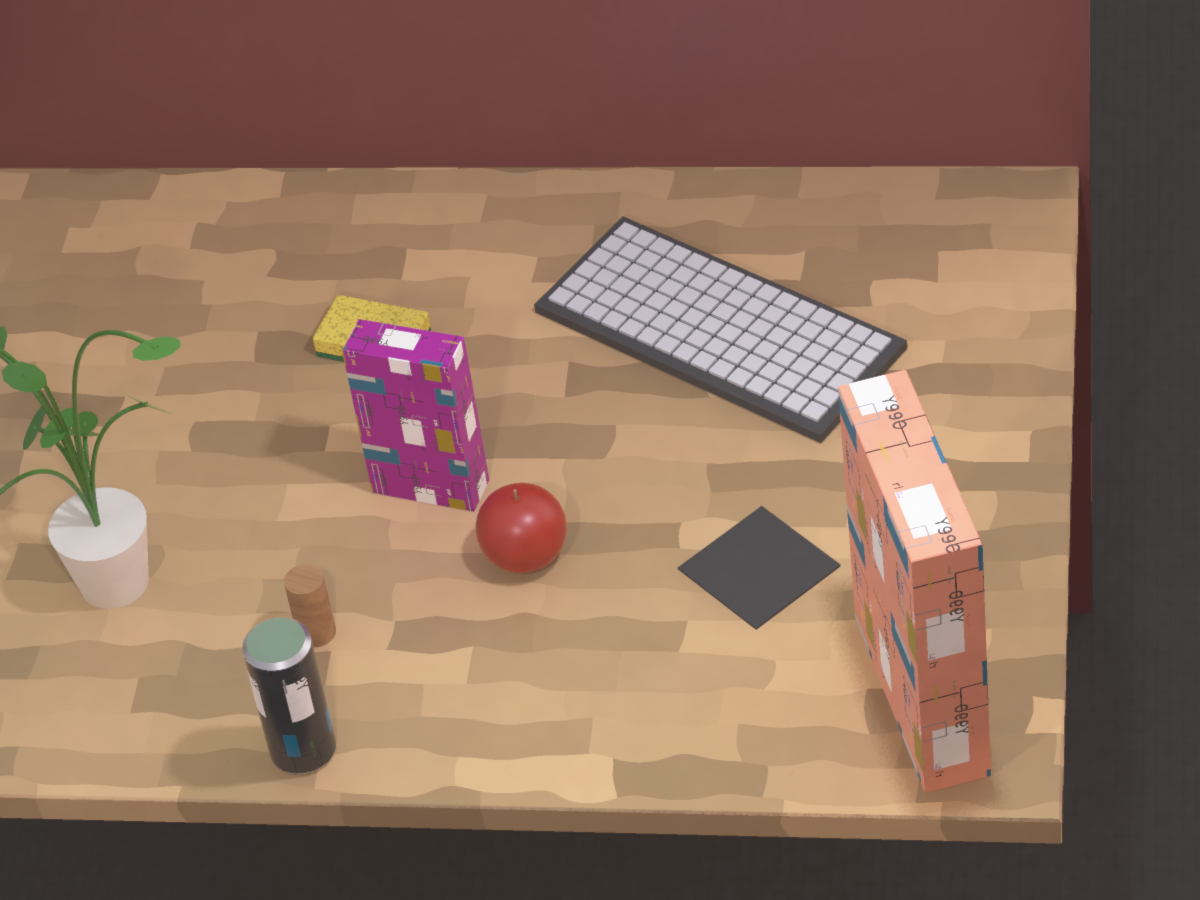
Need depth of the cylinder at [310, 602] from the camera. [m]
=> 2.92 m.
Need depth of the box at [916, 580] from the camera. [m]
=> 2.62 m.
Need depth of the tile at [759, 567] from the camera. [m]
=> 2.97 m.
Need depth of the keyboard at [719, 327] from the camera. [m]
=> 3.14 m.
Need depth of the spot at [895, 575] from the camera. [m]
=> 2.69 m.
